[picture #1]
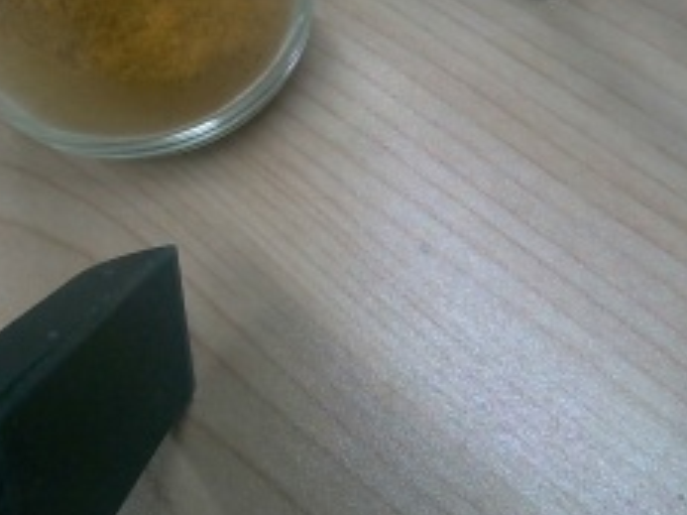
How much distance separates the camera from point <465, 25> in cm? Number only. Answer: 6.7
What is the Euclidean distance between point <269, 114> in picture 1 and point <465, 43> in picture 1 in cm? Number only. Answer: 2.2
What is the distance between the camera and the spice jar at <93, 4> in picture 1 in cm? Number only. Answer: 5.0
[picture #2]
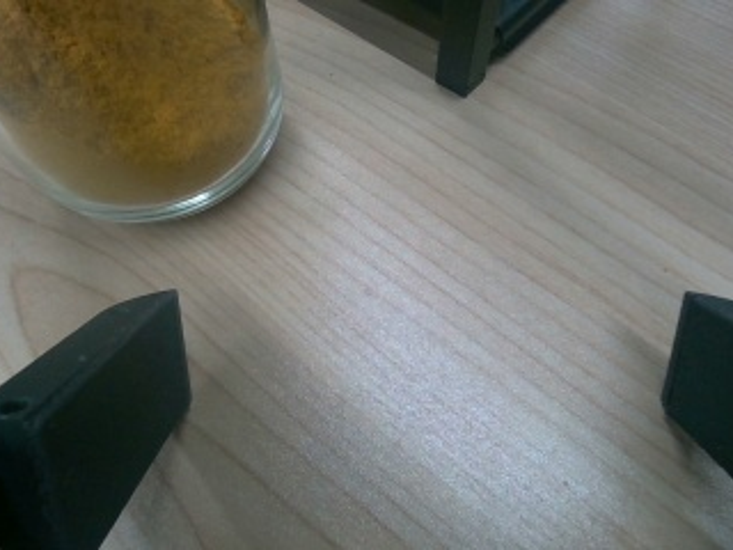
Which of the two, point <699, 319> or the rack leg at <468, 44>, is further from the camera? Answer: rack leg at <468, 44>
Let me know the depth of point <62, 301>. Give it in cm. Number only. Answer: 5.9
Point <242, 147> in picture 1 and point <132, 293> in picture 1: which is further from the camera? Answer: point <242, 147> in picture 1
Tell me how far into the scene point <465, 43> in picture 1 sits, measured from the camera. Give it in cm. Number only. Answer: 6.6
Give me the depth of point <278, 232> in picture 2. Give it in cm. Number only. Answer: 6.2
